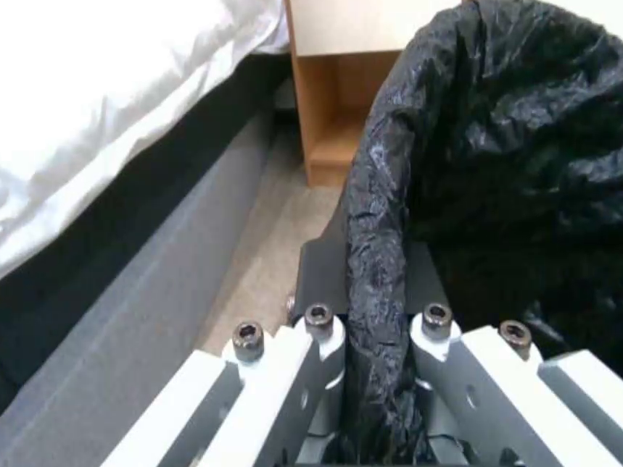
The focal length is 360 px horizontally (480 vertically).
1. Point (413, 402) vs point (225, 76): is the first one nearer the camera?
yep
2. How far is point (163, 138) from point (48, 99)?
About 21.1 cm apart.
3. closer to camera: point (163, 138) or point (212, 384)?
Point (212, 384) is closer.
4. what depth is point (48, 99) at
The camera is 37.2 cm from point (48, 99).
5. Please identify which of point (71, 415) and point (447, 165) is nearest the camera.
Looks like point (447, 165).
